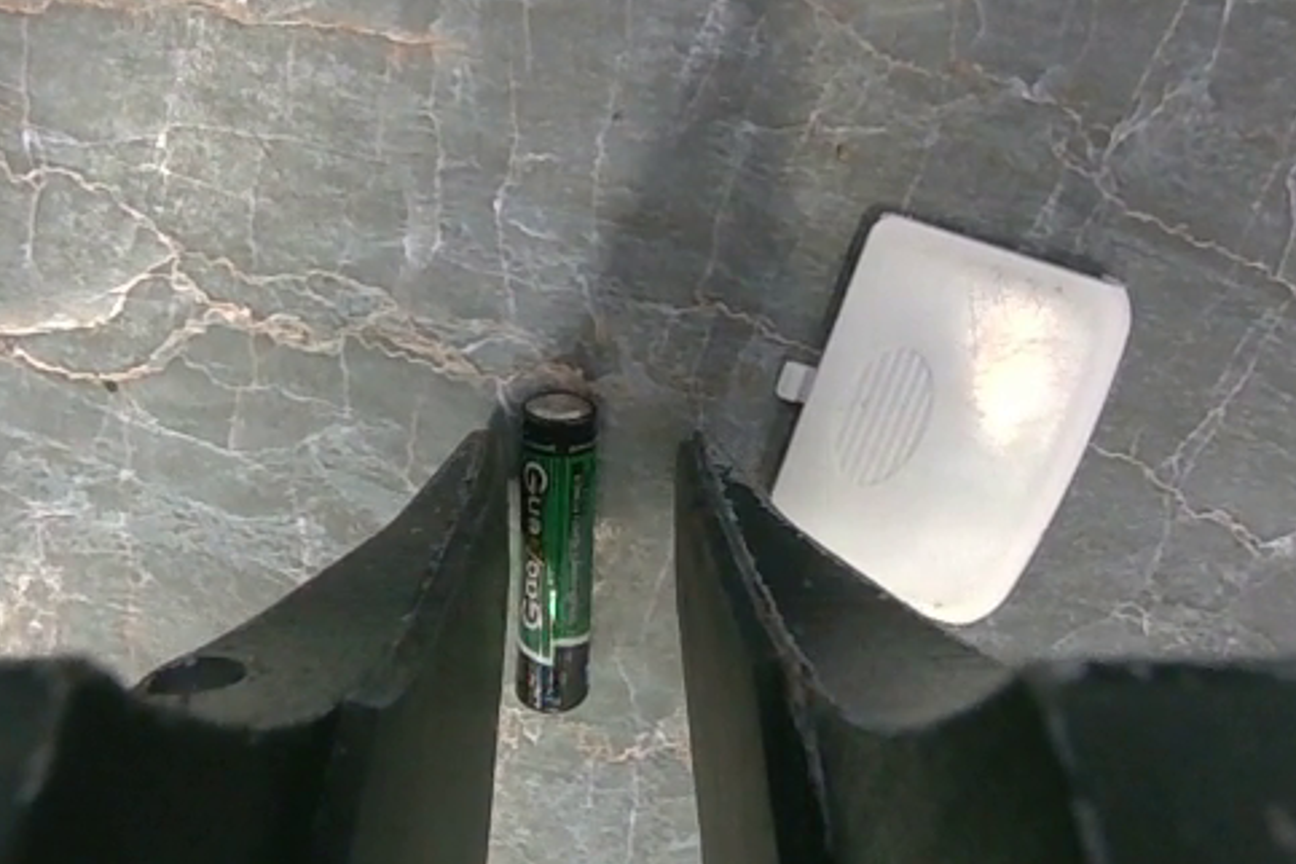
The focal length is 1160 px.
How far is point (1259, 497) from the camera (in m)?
0.154
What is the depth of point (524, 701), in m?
0.159
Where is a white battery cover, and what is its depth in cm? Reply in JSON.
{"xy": [951, 414], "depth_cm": 14.5}
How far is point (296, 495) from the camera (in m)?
0.156
